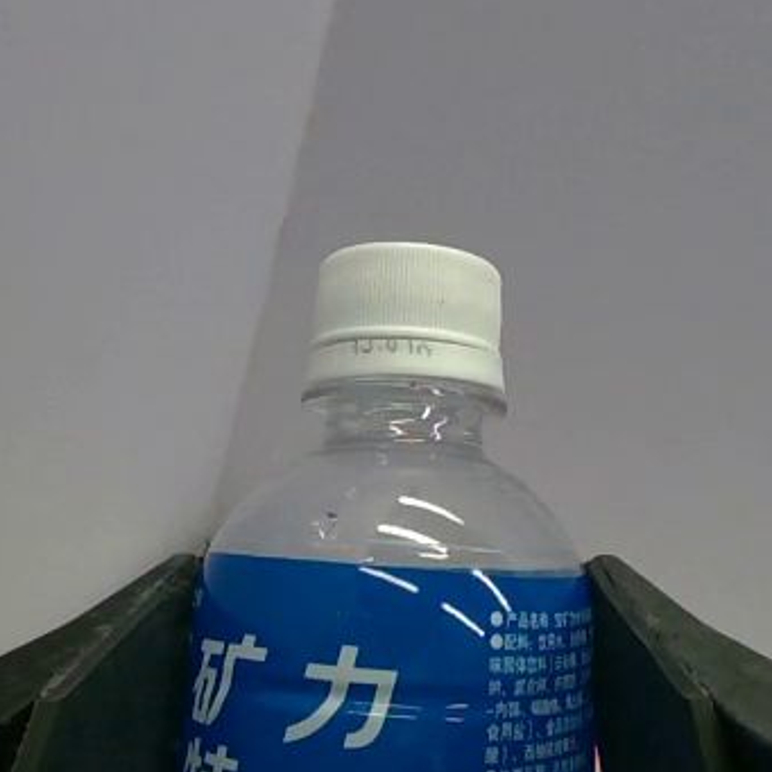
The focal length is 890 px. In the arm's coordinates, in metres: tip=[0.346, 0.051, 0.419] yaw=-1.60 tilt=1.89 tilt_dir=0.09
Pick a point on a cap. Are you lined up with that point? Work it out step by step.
Cap: pixel (406, 309)
Going straight down, the gripper lands at: (399, 575)
Offset right in the image ≈ -0.014 m
Offset up in the image ≈ 0.005 m
Image right, in the arm's axes = (cos(yaw), sin(yaw)) = (cos(-1.60), sin(-1.60)) = (-0.029, -1.000)
Image up, in the arm's axes = (-sin(yaw), cos(yaw)) = (1.000, -0.029)
Move = offset right × image right + offset up × image up = -0.014 × (-0.029, -1.000) + 0.005 × (1.000, -0.029) = (0.005, 0.014) m
Target = tip + move = (0.346, 0.051) + (0.005, 0.014) = (0.351, 0.065) m
Length of the move = √(0.005² + 0.014²) = 0.015 m
Lined up (within 0.02 m)? 0.015 < 0.02, so yes
